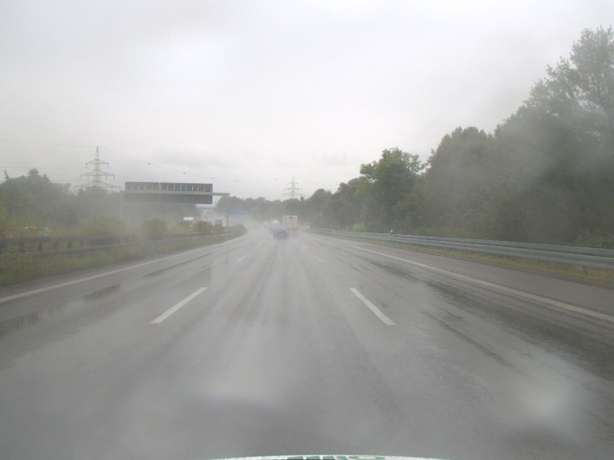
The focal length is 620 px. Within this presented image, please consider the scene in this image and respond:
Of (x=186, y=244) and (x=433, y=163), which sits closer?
(x=186, y=244)

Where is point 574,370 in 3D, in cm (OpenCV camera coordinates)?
(293, 146, 679)

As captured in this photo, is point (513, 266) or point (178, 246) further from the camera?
point (178, 246)

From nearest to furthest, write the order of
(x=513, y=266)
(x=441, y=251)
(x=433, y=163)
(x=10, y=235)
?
(x=10, y=235) < (x=513, y=266) < (x=441, y=251) < (x=433, y=163)

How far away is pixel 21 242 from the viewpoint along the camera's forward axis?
56.5ft

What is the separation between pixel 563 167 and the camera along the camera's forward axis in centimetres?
3522

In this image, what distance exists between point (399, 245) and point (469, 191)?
31907mm

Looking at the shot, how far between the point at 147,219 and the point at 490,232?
822 inches

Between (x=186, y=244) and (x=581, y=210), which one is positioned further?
(x=186, y=244)

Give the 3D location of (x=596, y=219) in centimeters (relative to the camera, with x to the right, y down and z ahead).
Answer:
(1641, -56, 3523)

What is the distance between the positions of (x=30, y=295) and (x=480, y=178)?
1809 inches

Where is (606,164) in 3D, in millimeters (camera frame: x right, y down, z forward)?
(16661, -3497, 34540)

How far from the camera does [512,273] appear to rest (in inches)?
817

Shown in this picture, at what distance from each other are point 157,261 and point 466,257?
1434cm

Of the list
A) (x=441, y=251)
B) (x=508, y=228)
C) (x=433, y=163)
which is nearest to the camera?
(x=441, y=251)

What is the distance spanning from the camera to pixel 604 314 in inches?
444

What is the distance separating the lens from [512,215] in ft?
122

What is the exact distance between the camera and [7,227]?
16.6 m

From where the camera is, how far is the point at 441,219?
215ft

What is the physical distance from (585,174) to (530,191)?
3.31m

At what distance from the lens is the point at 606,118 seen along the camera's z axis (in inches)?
1380

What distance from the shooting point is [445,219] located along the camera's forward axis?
65.5 metres

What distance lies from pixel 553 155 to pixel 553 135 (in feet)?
4.71
